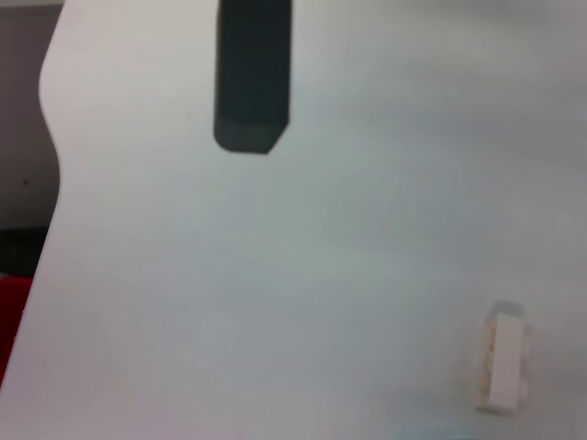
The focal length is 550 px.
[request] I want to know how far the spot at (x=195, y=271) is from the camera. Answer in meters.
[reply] About 0.219 m.
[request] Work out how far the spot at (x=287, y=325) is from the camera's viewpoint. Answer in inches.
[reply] About 8.3 in.
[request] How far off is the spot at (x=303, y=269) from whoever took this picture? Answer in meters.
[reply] About 0.219 m.
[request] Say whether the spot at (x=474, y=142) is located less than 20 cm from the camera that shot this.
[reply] No.
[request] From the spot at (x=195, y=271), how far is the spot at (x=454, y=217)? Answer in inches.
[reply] About 4.2 in.
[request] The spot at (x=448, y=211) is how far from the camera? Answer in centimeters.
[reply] About 22.8 cm.
